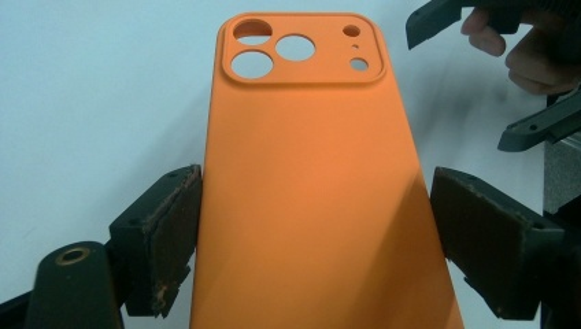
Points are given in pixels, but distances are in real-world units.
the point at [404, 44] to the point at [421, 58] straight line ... 2.3 cm
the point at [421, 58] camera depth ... 30.4 cm
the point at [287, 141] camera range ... 9.3 cm
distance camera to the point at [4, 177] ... 18.7 cm
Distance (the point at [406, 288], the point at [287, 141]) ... 5.2 cm
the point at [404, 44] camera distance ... 31.0 cm
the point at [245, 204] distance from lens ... 8.3 cm
